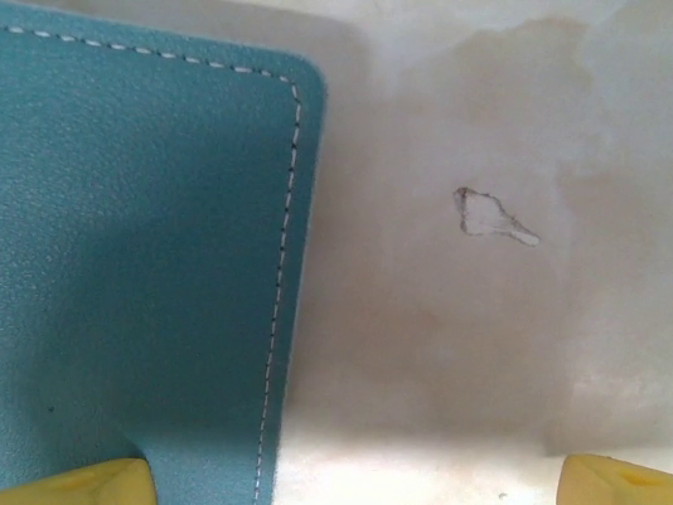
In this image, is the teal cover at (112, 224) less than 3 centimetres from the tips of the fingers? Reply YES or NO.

NO

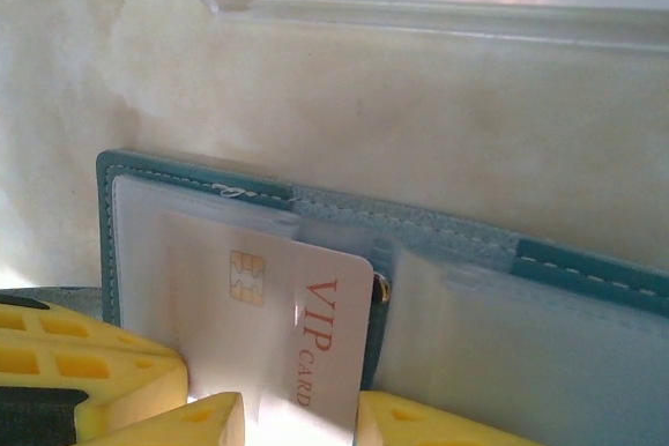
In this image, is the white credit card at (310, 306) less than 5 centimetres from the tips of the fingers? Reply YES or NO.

YES

